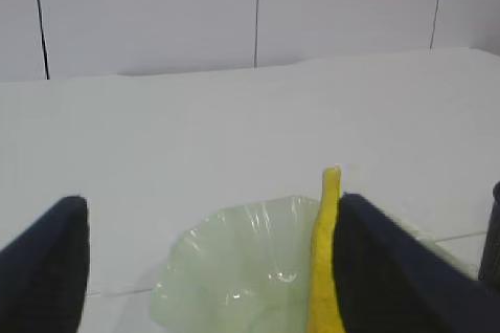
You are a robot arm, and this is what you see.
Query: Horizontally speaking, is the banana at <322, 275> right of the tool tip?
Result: yes
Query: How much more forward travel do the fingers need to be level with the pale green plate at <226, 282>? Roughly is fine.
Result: 21 centimetres along the approach axis.
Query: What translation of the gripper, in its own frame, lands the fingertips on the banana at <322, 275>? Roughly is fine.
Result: You'd move 8 centimetres right, 18 centimetres down and 20 centimetres forward.
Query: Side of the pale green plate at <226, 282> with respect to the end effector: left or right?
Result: Right!
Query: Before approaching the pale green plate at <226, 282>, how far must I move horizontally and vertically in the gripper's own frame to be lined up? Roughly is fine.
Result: Go 2 centimetres right and 19 centimetres down.
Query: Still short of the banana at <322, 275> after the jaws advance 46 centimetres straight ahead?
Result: no
